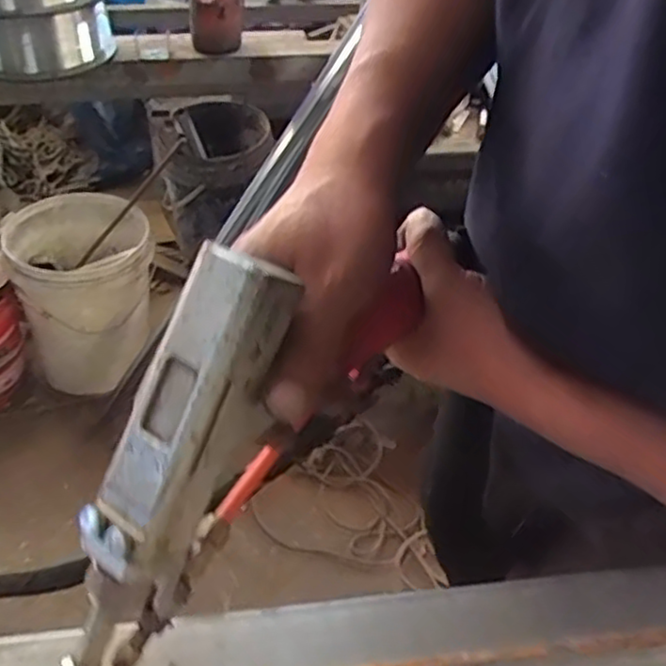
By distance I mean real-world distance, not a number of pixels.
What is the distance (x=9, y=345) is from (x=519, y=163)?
1450 millimetres

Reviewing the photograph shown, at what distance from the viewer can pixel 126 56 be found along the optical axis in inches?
49.19

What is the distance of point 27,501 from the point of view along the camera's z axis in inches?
55.65

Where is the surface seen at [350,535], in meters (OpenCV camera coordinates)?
(0.033, 0.402, 1.419)

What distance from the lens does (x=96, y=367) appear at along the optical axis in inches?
62.82

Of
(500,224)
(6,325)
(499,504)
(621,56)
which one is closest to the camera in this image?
(621,56)

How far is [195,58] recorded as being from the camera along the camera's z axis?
1.300m

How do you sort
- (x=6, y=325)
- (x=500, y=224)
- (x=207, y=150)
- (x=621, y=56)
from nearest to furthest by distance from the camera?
(x=621, y=56), (x=500, y=224), (x=6, y=325), (x=207, y=150)

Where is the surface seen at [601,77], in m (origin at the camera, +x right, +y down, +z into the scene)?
(0.101, -0.097, 0.270)

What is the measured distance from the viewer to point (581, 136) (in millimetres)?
287

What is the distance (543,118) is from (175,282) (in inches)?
69.35

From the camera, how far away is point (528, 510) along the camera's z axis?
0.561 meters

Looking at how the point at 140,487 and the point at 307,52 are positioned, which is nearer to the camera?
the point at 140,487

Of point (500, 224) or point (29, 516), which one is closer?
point (500, 224)

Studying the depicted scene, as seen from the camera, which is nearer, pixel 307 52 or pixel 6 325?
pixel 307 52

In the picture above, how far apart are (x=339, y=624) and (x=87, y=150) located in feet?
8.020

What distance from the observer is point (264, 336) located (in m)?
0.273

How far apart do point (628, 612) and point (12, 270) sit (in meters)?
1.367

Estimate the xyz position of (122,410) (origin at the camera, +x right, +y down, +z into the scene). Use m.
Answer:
(-0.480, 0.177, 1.595)

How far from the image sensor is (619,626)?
0.398 meters

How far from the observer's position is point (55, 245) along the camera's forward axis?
163.5cm

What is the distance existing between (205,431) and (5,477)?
1368mm

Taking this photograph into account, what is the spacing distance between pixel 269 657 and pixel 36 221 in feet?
4.730
